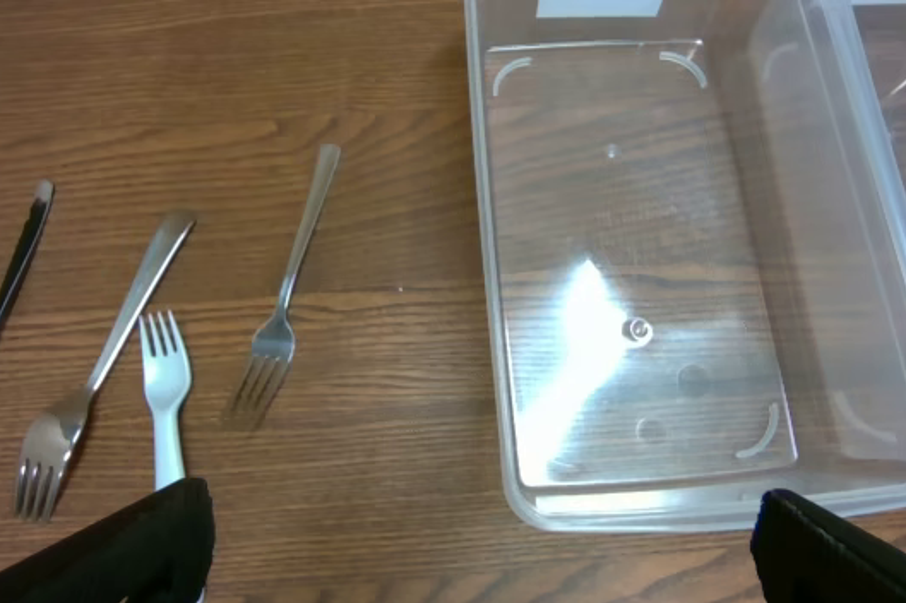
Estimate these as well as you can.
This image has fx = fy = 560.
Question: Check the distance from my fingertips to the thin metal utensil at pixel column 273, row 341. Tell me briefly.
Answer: 25 cm away.

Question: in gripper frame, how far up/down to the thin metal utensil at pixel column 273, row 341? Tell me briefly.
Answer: It's 8 cm down.

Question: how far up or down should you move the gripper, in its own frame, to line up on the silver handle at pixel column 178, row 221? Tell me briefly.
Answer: Move the gripper 3 cm down.

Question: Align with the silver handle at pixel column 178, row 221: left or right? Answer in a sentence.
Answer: It's left for the silver handle at pixel column 178, row 221.

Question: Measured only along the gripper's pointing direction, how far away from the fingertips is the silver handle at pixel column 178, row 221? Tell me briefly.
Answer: Looks like 26 cm.

